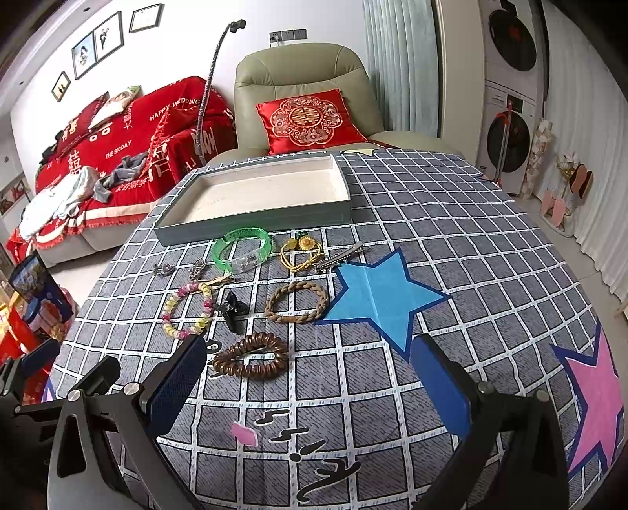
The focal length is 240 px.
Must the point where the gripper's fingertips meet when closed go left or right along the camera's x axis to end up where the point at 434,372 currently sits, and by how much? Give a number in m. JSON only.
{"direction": "right", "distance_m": 0.049}

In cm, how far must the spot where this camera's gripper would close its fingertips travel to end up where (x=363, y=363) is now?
7.7

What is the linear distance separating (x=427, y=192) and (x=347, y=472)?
0.41 metres

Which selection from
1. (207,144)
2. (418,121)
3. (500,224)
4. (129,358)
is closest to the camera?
(129,358)

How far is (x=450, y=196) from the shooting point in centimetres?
35.6

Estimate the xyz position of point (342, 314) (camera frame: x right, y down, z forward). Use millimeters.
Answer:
(32, 42, 216)

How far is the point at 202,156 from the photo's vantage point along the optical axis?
0.83 meters

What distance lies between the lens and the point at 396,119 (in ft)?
3.56

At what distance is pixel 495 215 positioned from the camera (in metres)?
0.31

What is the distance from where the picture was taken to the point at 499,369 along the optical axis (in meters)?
0.15

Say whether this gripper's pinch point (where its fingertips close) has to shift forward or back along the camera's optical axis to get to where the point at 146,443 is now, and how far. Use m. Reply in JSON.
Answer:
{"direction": "back", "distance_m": 0.089}

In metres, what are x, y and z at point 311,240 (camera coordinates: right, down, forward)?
(0.005, -0.032, 0.286)

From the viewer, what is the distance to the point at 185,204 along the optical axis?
0.40 meters

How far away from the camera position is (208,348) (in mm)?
200

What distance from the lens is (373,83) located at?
1.17 meters

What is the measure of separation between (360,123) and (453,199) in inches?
36.85

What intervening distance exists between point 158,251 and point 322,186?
29.2 cm

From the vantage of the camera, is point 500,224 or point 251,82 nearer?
point 500,224

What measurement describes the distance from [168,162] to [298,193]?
2.648 ft

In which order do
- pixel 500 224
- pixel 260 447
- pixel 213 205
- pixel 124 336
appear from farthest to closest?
pixel 213 205
pixel 500 224
pixel 124 336
pixel 260 447

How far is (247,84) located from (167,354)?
1323 mm

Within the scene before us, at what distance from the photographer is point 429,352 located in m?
0.09

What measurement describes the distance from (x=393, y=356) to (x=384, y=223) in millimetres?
188

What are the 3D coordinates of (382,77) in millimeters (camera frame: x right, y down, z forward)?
(455, -1151, 1069)

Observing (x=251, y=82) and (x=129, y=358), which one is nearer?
(x=129, y=358)

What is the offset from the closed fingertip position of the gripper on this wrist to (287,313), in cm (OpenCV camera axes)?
(-2.0, 0.6, 9.3)

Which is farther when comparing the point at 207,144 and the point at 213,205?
the point at 207,144
